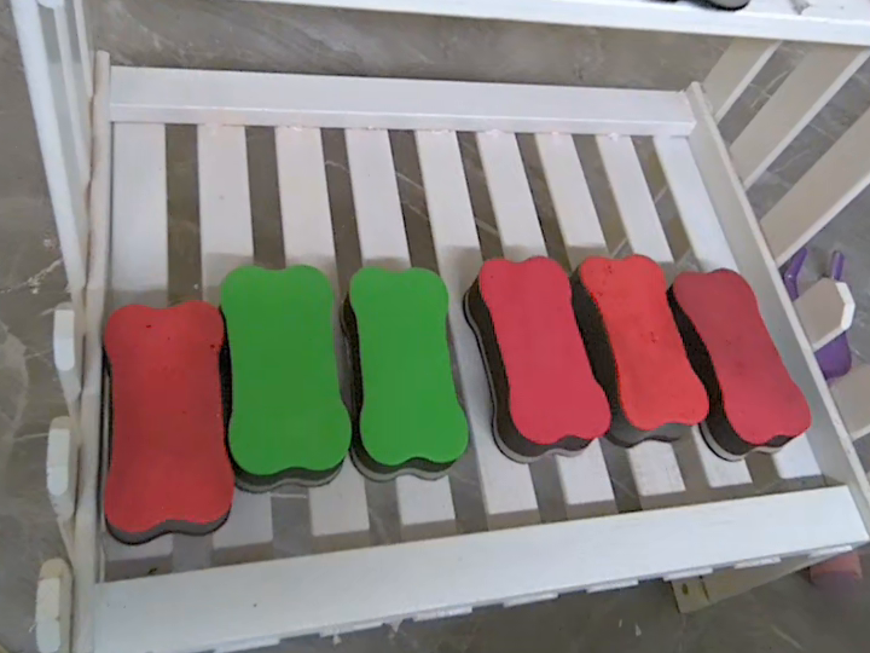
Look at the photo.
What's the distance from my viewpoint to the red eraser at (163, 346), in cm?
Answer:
Somewhere near 26.2 centimeters.
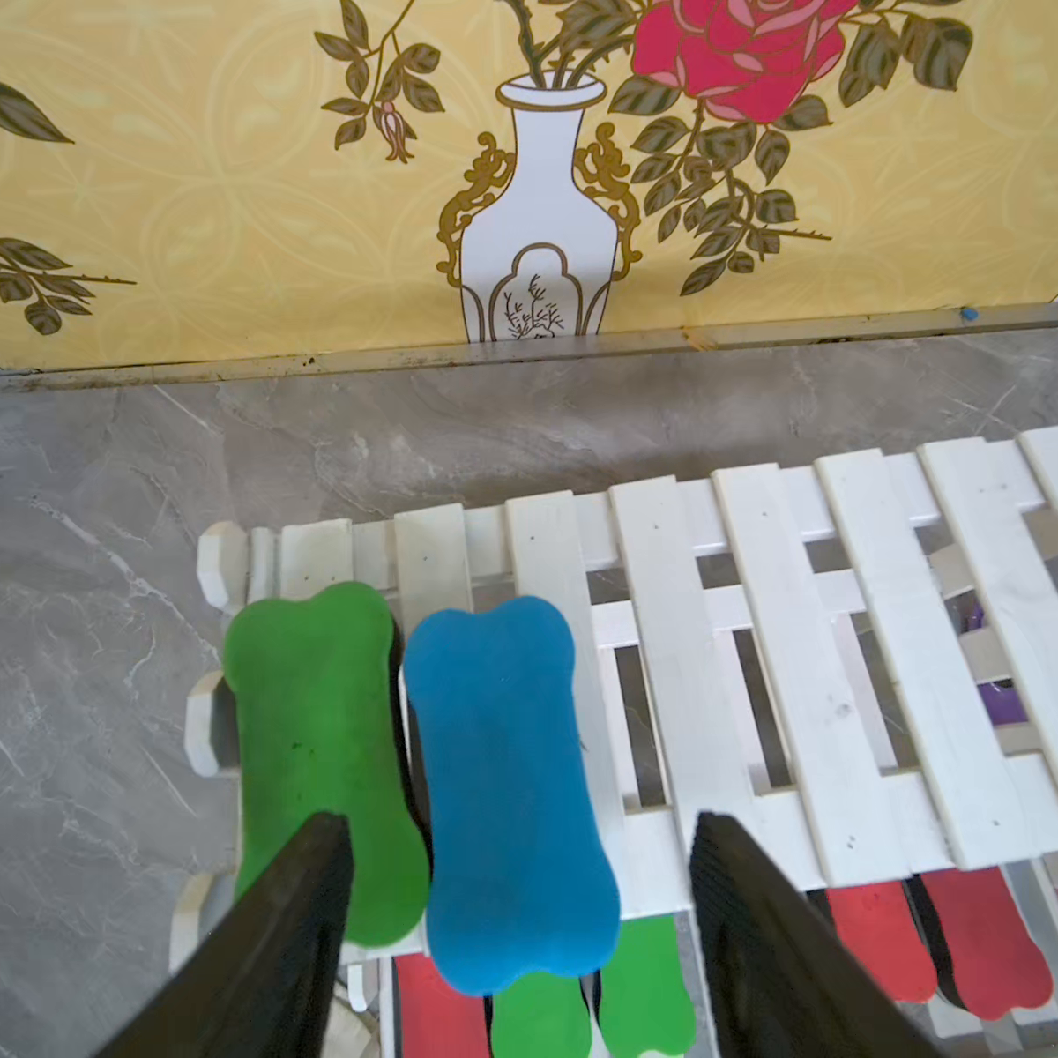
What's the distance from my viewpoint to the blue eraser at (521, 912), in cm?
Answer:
Somewhere near 11.7 centimeters.
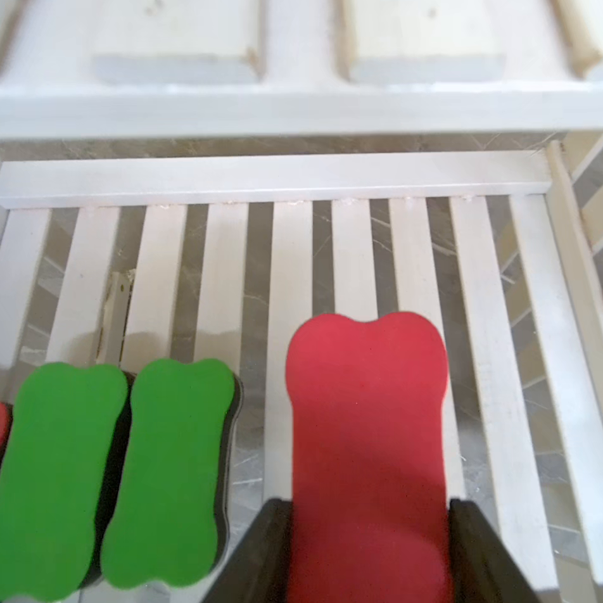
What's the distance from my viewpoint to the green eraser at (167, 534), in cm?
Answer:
Somewhere near 14.0 centimeters.
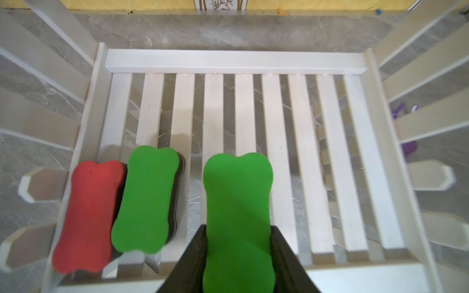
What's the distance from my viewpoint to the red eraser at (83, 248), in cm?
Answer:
Somewhere near 11.0 centimeters.
